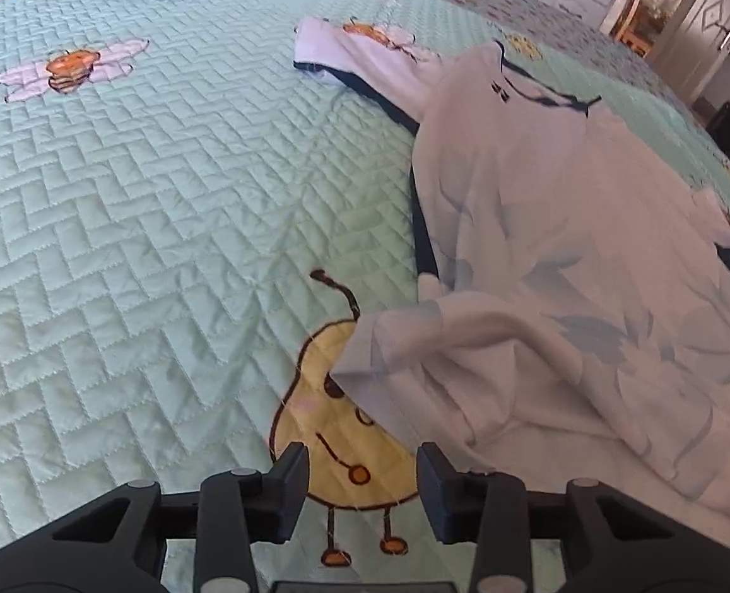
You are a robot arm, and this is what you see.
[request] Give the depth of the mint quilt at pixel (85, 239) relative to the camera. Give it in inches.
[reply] 8.6 in
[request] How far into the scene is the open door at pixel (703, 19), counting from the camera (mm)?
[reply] 2010 mm
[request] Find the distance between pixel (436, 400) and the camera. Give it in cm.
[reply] 19.4 cm
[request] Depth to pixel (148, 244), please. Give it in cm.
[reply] 22.8 cm
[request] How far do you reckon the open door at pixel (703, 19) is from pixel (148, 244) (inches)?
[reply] 133.5 in
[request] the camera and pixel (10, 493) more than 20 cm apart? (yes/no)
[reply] no
